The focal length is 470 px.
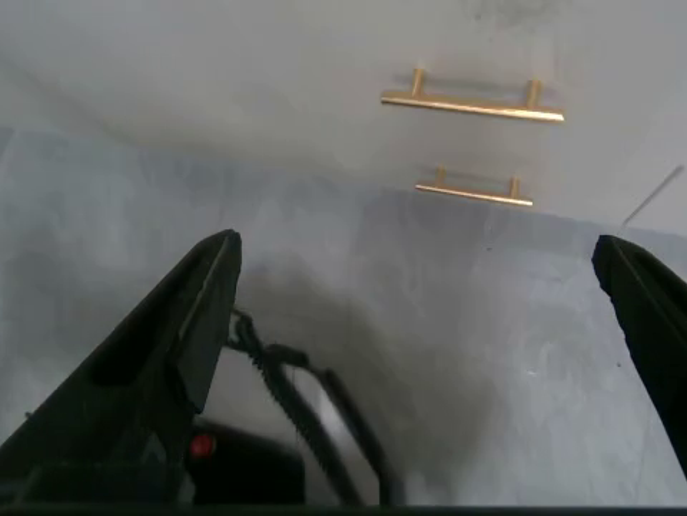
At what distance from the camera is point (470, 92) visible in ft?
1.267

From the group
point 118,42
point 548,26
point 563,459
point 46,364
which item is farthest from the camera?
point 46,364

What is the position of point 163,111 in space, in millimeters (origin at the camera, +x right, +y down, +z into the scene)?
(-224, -185, 609)

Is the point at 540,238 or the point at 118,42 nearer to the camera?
the point at 118,42

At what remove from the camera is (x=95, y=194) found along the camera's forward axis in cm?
101.5

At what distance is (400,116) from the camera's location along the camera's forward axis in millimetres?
456

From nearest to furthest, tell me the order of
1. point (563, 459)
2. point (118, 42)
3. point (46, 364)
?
point (118, 42) → point (563, 459) → point (46, 364)

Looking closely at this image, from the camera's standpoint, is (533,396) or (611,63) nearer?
(611,63)

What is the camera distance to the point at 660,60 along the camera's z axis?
11.44 inches

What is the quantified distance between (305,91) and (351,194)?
0.385 meters

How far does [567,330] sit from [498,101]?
43.2 cm

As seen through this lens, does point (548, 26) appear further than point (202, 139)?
No

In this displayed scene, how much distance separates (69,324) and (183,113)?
0.593 meters

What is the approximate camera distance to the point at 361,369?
776 millimetres

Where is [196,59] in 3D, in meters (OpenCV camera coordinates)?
(-0.134, -0.184, 0.445)

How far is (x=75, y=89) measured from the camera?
0.622 m

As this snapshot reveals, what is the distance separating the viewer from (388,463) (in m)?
0.730

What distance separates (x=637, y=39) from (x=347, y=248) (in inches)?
22.75

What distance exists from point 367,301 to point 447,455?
10.75 inches

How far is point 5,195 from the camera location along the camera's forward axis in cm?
108.0

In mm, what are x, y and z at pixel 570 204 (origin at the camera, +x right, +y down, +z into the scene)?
(288, -68, 568)

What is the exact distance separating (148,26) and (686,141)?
47.1cm

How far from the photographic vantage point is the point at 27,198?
1.067 metres
